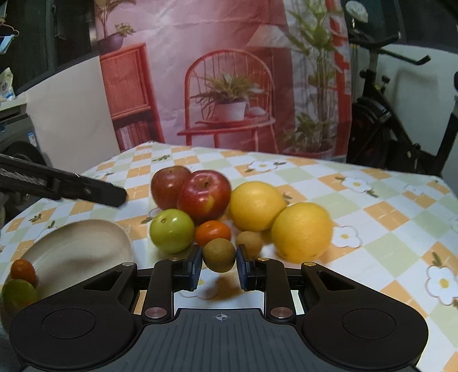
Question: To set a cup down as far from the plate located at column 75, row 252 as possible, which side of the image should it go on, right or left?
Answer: right

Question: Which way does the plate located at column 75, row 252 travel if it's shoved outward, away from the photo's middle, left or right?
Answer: left

